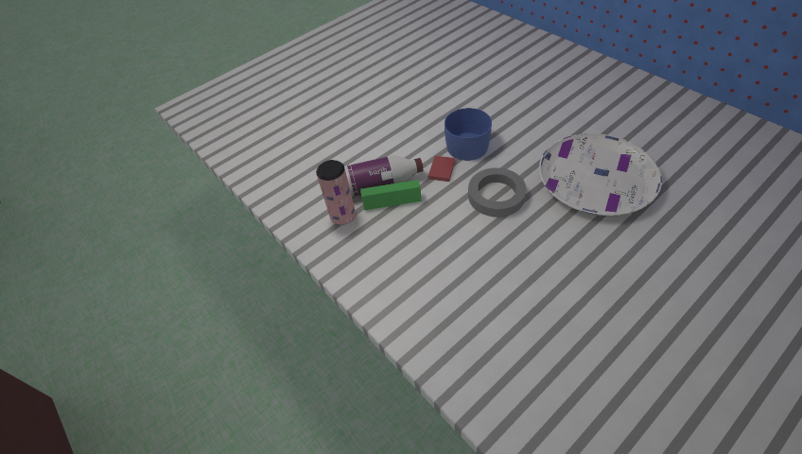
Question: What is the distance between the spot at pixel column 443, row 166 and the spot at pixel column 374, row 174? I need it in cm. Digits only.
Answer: 15.9

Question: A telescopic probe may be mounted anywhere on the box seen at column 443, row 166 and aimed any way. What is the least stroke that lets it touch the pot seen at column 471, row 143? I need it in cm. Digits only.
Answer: 0.8

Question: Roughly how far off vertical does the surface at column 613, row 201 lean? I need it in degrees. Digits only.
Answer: 90

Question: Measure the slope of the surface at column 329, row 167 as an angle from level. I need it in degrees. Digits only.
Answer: 0

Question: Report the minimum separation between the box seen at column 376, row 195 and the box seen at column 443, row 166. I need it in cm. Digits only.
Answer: 4.5

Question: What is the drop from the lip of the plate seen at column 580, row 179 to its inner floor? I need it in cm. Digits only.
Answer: 1.8

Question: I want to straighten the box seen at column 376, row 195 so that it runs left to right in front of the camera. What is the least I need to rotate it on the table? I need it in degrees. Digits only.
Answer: 8

